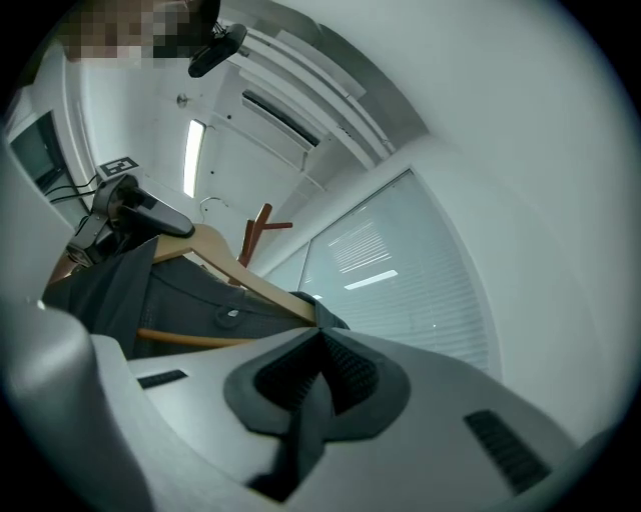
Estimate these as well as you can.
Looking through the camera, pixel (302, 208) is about 168.2 cm away.
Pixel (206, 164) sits 154.1 cm from the camera.
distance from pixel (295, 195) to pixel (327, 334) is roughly 209.6 cm
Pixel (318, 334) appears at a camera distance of 9.6 cm.
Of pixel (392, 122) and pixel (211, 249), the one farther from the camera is pixel (392, 122).
